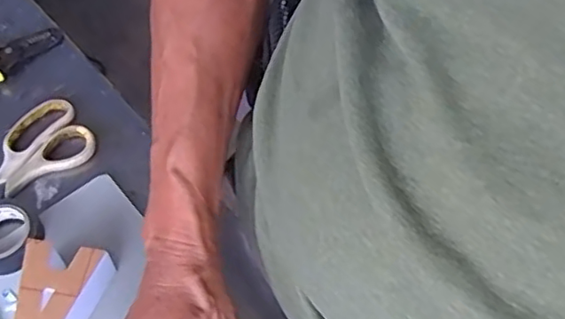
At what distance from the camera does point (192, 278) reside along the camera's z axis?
0.356 meters

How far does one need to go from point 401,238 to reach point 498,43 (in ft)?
0.278

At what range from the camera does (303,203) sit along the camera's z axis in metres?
0.300

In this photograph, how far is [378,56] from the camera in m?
0.273

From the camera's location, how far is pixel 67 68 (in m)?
0.598

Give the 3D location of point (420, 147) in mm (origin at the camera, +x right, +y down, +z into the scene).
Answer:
(57, -5, 252)

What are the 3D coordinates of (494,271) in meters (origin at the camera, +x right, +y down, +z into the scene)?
(0.084, 0.045, 0.246)

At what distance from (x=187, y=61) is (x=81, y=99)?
0.239 meters

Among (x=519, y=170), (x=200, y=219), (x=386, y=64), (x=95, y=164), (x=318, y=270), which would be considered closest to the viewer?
(x=519, y=170)

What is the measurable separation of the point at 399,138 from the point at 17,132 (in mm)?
407

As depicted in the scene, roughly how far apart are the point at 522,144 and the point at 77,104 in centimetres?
44.1

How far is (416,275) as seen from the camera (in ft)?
0.826

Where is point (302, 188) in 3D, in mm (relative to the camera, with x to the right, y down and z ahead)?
(10, 14, 300)

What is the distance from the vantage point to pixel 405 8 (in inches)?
10.11

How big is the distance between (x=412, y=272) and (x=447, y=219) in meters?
0.026

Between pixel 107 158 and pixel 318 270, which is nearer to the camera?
pixel 318 270

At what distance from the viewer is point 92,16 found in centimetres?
167.7

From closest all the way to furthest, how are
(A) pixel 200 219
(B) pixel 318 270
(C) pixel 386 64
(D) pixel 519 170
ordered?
(D) pixel 519 170 → (C) pixel 386 64 → (B) pixel 318 270 → (A) pixel 200 219

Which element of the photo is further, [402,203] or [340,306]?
[340,306]

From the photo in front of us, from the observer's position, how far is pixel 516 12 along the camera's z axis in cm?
21.7

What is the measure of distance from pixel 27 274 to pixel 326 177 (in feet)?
0.854

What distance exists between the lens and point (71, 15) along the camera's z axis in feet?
5.412
